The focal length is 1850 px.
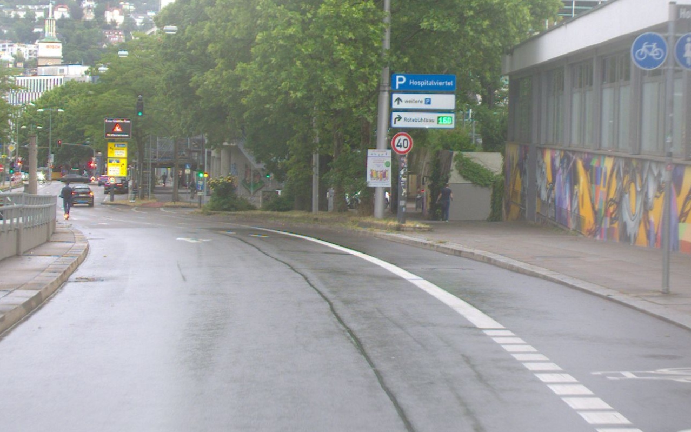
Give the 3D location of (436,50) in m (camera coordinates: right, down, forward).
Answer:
(2.95, -5.35, 60.24)

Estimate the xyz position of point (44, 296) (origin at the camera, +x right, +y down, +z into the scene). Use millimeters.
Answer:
(-3332, 881, 20590)

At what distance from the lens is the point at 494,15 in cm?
5687

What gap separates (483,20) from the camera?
5643 centimetres

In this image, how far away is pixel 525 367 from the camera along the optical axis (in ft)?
46.3

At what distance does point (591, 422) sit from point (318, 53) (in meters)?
45.1

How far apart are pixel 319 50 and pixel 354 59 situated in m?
1.09

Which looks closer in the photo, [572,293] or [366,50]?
[572,293]

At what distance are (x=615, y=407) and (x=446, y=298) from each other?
1015 cm

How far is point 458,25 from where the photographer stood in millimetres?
57076

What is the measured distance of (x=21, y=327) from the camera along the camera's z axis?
17515 millimetres

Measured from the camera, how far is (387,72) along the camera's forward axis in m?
57.5

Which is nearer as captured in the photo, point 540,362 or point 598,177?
point 540,362

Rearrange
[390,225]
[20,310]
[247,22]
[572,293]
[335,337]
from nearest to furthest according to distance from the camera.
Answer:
[335,337], [20,310], [572,293], [390,225], [247,22]

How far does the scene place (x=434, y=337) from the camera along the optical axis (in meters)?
16.8

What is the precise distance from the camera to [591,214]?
4906 cm

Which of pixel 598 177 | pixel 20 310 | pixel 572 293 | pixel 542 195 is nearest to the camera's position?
pixel 20 310

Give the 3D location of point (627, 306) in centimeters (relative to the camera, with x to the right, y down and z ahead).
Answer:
(310, 99, 2038)

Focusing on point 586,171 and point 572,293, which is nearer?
point 572,293

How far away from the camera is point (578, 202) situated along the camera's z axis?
5237 centimetres

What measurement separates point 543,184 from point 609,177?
17312 mm

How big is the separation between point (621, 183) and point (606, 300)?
22287mm

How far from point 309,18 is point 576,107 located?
8.60m
